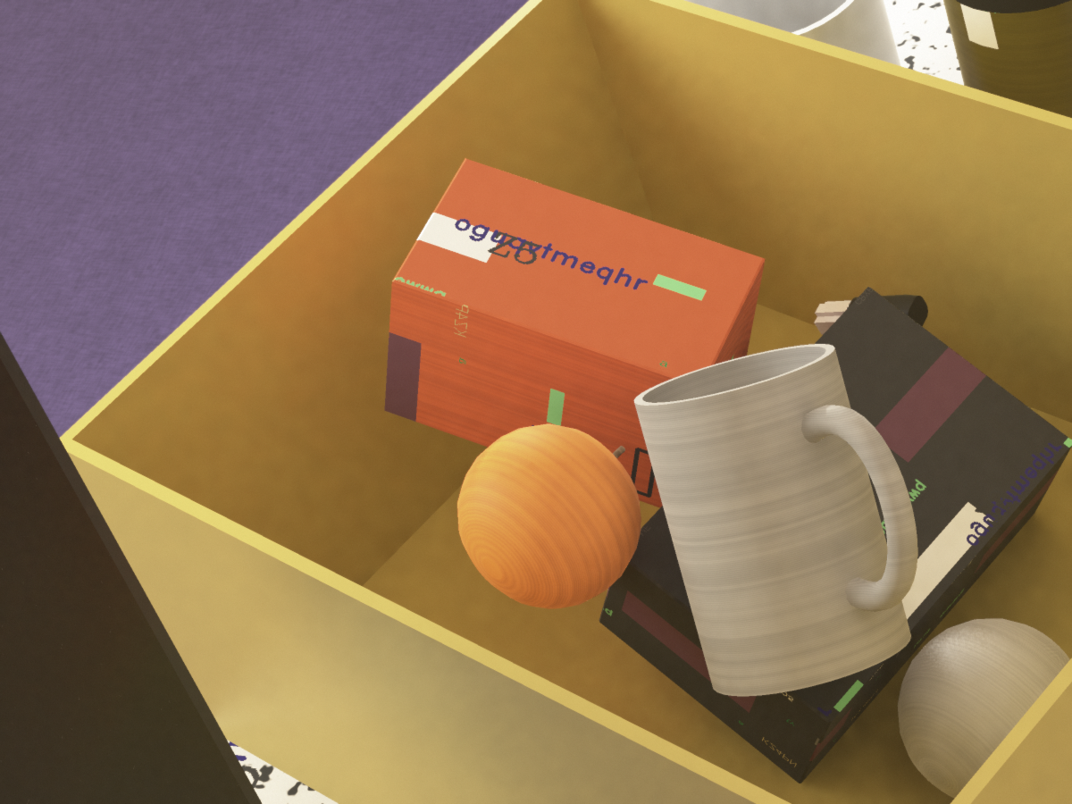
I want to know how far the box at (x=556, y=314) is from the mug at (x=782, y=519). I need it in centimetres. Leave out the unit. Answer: 14.3
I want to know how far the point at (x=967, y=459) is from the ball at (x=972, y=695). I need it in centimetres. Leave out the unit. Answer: 11.0
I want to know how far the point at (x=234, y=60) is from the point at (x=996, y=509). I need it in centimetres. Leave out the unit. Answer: 201.3
